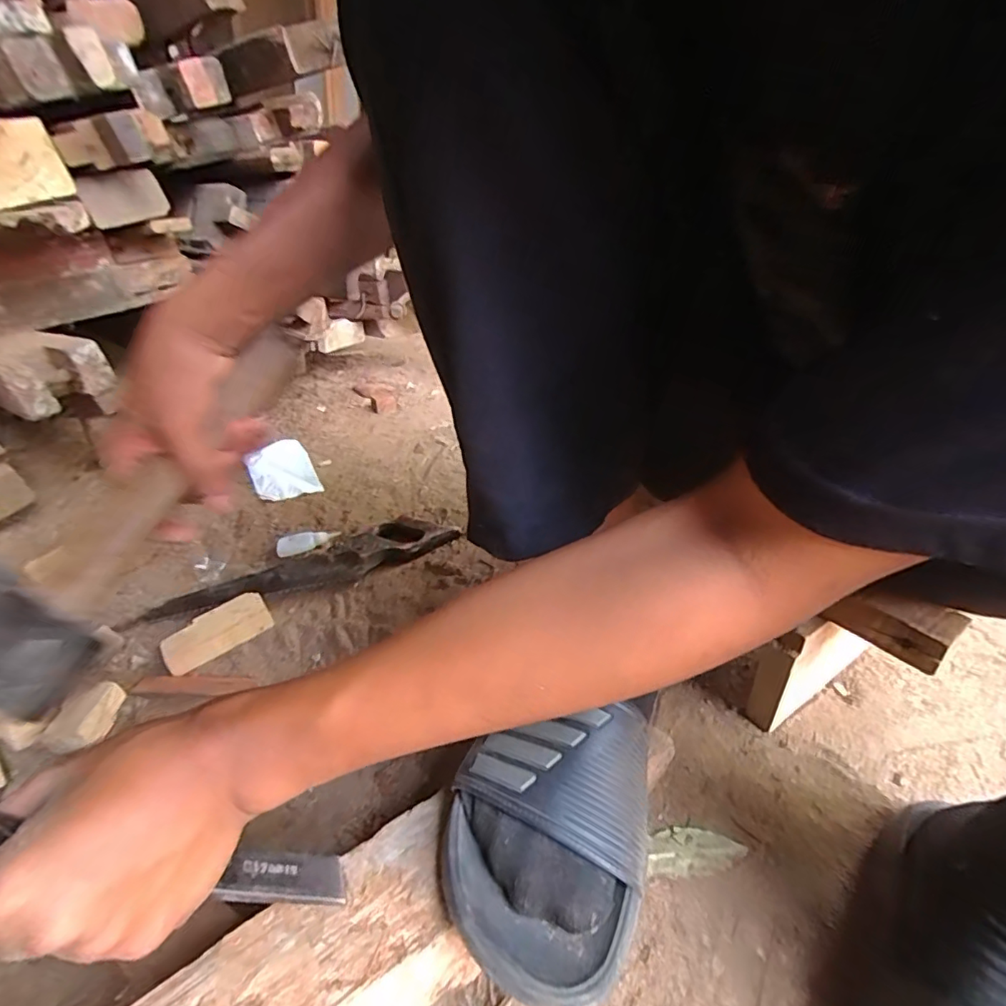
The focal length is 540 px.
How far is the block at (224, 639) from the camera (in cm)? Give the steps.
Edge pixels: (162, 661), (267, 605)
Physical span: about 12.8 cm
Span in pixels = sqrt((267 - 162)^2 + (661 - 605)^2) = 119 px
Depth = focal length * physical span / span in pixels = 540 * 12.8 / 119 = 58.1 cm
